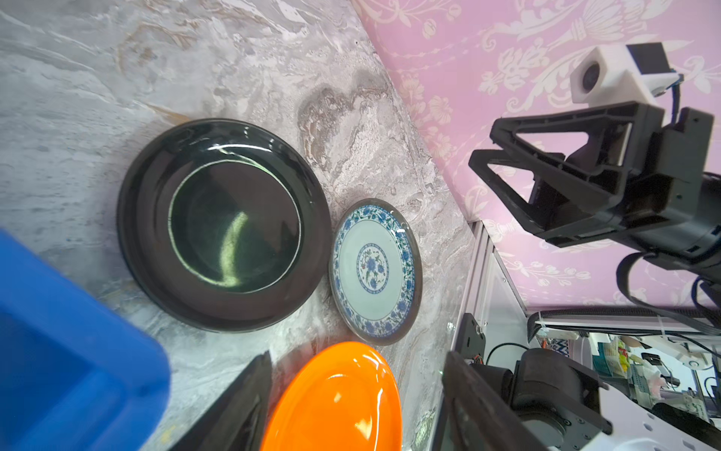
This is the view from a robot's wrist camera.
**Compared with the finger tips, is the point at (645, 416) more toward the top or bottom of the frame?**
The point at (645, 416) is nearer the bottom of the frame than the finger tips.

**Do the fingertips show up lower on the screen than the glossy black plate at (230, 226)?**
Yes.

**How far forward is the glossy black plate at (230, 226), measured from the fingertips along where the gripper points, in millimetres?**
111 millimetres or so.

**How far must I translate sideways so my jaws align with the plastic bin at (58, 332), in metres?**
Should be 0.083 metres left.

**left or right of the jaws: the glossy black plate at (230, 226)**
Confirmed: left.

